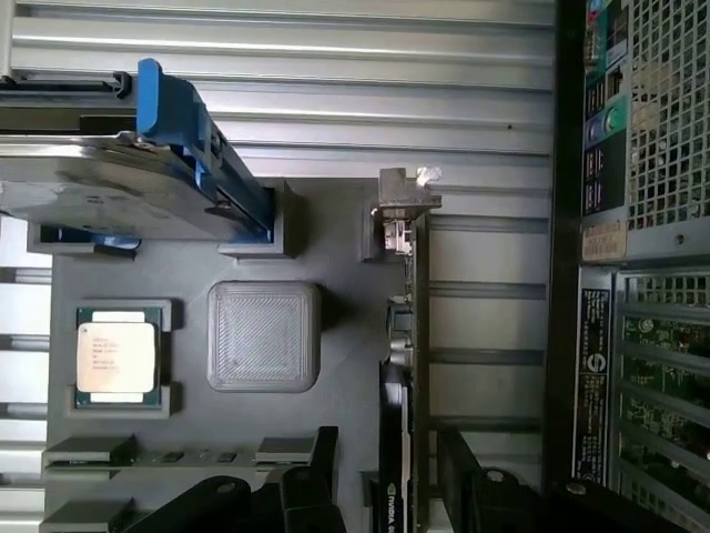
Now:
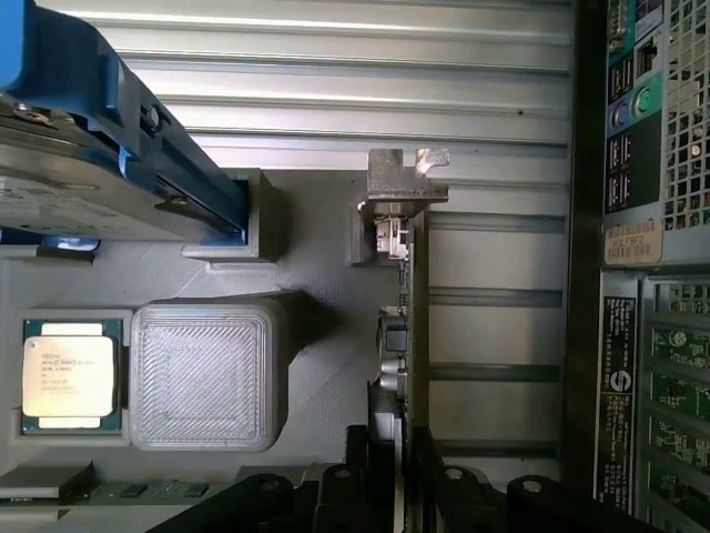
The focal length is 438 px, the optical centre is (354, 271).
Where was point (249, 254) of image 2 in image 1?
[274, 251]
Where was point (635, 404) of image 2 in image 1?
[609, 383]
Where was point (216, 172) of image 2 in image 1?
[252, 181]
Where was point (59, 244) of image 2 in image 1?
[105, 243]
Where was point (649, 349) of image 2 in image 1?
[620, 334]
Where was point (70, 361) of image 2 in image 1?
[117, 344]
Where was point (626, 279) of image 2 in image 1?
[601, 273]
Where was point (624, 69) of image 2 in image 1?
[597, 90]
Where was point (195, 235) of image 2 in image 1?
[226, 235]
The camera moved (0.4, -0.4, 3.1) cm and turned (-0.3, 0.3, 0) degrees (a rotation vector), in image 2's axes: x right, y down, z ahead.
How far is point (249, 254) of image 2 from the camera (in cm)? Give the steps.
In image 1: (274, 251)
Lens distortion: small
Corrected for the turn = (274, 251) rotated by (0.3, -0.3, 0) degrees = (272, 249)
Shift in x = 272 - 249 = 23 px
Pixels from centre = 272 - 354 = -82 px
Depth = (focal length × move right - pixels from centre × move ahead) / shift = (438 × 0.4 - (-82) × 3.1) / 23 = (175.2 - (-254.2)) / 23 = 429.4 / 23 = 18.7 cm
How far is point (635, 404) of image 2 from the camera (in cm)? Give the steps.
In image 1: (609, 383)
Lens distortion: small
Corrected for the turn = (609, 383) rotated by (0.3, -0.3, 0) degrees = (606, 380)
Shift in x = 606 - 635 = -29 px
Pixels from centre = 606 - 354 = 252 px
Depth = (focal length × move right - pixels from centre × move ahead) / shift = (438 × 0.4 - 252 × 3.1) / (-29) = (175.2 - 781.2) / (-29) = -606 / (-29) = 20.9 cm
